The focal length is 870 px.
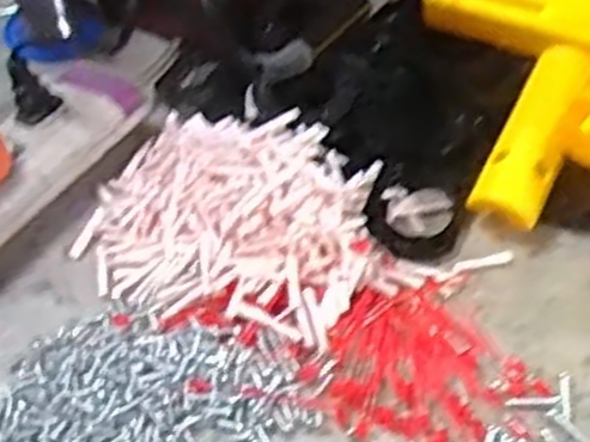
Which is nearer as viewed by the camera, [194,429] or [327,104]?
[194,429]

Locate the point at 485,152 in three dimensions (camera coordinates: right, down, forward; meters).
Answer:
(0.100, -0.036, 0.459)

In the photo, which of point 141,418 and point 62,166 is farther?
point 62,166

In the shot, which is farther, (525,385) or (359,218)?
(359,218)

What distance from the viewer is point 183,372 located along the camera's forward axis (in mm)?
396

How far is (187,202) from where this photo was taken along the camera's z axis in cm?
44.6

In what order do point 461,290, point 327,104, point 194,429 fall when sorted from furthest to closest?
point 327,104, point 461,290, point 194,429

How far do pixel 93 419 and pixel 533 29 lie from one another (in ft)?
0.95

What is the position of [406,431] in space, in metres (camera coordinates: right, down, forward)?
(0.048, 0.091, 0.383)

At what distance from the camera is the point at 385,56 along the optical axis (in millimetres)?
490

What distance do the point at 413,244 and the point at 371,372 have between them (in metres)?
0.08

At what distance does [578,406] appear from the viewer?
389 mm

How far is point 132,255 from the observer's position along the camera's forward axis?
17.32 inches

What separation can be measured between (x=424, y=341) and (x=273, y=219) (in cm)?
9.4

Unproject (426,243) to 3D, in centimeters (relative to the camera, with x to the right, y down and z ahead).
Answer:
(6.7, 1.1, 44.5)

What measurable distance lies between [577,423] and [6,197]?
0.942ft

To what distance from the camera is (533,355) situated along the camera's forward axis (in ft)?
1.32

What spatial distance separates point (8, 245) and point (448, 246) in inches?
8.78

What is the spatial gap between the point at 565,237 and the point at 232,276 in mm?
168

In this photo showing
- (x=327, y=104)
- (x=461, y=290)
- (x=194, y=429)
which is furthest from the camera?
(x=327, y=104)

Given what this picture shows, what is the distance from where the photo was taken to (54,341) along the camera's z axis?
0.41 m

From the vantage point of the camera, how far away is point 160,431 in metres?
0.38

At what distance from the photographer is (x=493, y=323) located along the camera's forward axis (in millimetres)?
417
